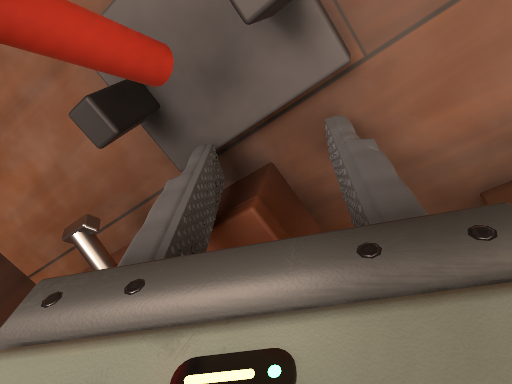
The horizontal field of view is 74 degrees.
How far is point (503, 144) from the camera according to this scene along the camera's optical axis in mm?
167

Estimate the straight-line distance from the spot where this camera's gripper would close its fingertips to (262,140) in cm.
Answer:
1.4

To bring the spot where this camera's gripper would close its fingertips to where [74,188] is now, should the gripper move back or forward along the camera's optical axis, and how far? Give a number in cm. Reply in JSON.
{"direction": "forward", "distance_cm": 6.3}

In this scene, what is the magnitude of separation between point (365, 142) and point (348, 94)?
0.05m

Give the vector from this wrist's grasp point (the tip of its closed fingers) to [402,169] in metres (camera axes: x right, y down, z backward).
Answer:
(0.071, 0.010, -0.001)

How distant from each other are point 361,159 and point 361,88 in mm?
62

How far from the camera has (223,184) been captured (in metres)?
0.19

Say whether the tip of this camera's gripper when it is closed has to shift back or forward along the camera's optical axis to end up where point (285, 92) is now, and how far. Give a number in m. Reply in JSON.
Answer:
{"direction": "back", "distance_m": 0.023}

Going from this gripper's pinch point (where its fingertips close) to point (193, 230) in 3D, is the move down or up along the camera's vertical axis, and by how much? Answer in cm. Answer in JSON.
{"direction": "down", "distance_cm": 3.6}

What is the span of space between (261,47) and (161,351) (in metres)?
0.14

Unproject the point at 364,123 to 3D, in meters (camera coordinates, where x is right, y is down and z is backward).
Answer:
(0.056, -0.036, -0.177)

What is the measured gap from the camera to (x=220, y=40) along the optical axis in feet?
0.51

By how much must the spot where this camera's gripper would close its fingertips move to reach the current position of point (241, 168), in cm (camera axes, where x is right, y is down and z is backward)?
(-1.8, 0.7, -2.3)

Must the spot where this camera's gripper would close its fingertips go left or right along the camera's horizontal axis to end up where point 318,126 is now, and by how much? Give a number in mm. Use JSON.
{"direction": "right", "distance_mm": 25}

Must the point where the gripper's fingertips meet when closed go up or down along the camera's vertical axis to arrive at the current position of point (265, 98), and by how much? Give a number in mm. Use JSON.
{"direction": "up", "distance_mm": 23}

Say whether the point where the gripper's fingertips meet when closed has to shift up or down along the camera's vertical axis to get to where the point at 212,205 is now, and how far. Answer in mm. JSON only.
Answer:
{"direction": "down", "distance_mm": 28}

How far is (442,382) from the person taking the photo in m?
0.04

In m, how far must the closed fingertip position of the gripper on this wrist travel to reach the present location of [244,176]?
0.03

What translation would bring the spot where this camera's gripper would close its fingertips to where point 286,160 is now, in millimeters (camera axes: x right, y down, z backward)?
(9, 3, -14)

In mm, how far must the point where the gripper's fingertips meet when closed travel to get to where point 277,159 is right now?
16
